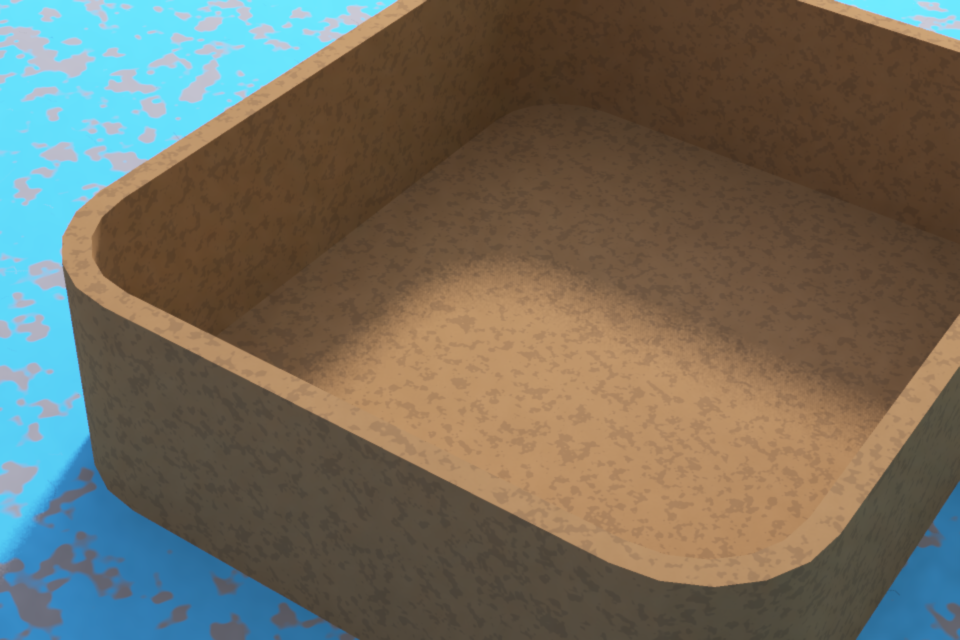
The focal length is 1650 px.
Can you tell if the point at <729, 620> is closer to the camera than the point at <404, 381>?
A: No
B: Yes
B
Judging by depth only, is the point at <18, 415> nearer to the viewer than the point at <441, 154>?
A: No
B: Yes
B
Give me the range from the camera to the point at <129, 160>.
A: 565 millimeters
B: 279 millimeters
A
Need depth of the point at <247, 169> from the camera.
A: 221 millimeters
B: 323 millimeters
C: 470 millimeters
C
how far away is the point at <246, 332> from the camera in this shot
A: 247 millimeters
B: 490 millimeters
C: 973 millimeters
B
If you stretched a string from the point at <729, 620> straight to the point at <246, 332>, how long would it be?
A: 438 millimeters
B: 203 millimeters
B
